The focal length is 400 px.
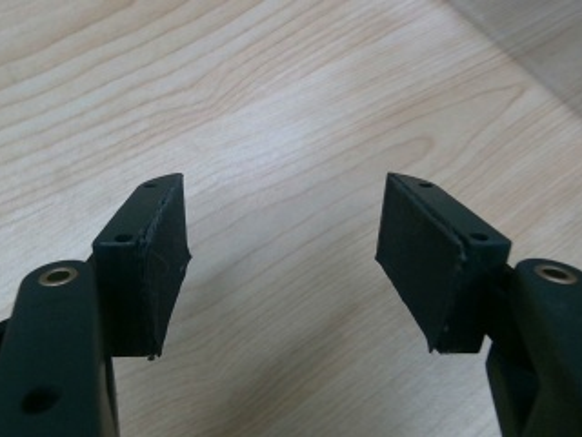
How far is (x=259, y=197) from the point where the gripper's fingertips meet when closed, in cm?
2.8

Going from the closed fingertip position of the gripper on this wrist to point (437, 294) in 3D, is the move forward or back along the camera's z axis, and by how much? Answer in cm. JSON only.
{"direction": "back", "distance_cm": 2.7}

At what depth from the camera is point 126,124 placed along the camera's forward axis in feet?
0.462

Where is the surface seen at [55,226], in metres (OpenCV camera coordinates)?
(-0.077, 0.003, 0.123)

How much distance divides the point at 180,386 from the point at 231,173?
7.0 centimetres

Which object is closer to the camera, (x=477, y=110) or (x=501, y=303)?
(x=501, y=303)

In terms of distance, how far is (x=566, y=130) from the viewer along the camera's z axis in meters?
0.156

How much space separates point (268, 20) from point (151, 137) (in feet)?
0.245

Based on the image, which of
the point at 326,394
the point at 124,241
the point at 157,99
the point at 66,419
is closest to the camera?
the point at 66,419

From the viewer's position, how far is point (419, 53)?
169mm

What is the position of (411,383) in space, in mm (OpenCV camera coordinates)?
(34, 46, 113)

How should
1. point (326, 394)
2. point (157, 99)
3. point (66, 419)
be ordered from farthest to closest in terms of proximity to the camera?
point (157, 99), point (326, 394), point (66, 419)

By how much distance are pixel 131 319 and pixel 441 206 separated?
0.067 meters

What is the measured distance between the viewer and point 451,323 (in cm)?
7.9

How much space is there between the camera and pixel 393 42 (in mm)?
170

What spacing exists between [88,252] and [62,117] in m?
0.056

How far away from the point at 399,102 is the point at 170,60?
92 mm

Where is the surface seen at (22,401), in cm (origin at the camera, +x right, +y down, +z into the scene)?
(-3.2, 2.2, 4.5)

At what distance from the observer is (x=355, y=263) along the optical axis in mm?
127

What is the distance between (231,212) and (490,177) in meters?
0.092

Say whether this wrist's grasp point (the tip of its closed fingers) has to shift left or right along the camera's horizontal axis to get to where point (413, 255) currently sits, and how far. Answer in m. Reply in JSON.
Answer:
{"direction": "right", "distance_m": 0.031}

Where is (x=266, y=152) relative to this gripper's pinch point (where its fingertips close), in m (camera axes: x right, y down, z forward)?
(-0.006, -0.019, 0.034)

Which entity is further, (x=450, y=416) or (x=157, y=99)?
(x=157, y=99)

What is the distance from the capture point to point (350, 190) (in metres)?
0.138

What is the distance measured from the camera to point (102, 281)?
7.2cm

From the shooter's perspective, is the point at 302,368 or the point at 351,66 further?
the point at 351,66

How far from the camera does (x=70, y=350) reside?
5.2 centimetres
